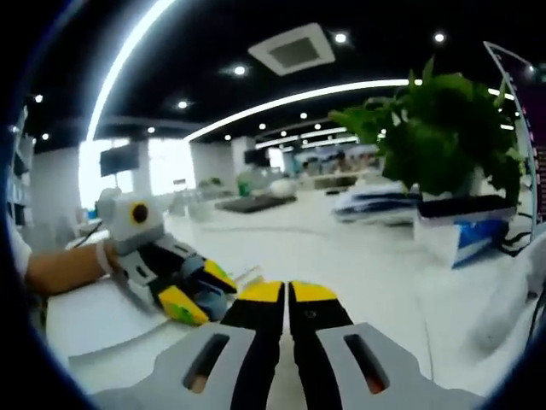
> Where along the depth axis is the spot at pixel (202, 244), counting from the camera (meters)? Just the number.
0.35
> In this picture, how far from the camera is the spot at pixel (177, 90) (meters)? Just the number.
2.54
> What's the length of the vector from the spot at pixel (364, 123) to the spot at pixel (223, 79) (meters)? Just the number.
3.37
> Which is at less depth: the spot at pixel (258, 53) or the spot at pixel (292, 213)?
spot at pixel (292, 213)
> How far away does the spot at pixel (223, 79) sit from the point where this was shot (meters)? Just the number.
2.65
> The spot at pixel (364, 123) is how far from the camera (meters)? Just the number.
0.27
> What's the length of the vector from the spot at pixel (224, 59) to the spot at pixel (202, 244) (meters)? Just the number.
2.92
